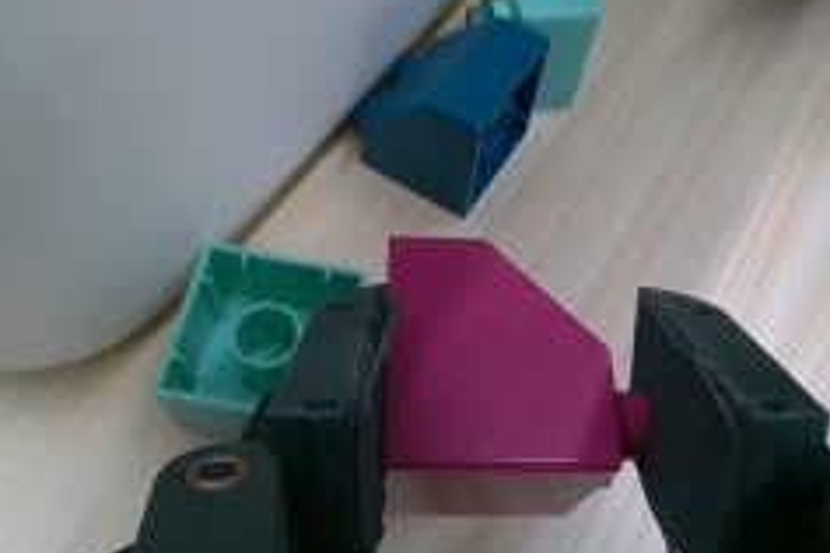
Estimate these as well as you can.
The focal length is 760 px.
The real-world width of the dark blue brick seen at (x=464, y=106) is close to 3.4 cm.
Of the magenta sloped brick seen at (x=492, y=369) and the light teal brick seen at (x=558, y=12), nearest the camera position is the magenta sloped brick.
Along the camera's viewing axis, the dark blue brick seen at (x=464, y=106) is 15.3 cm out.
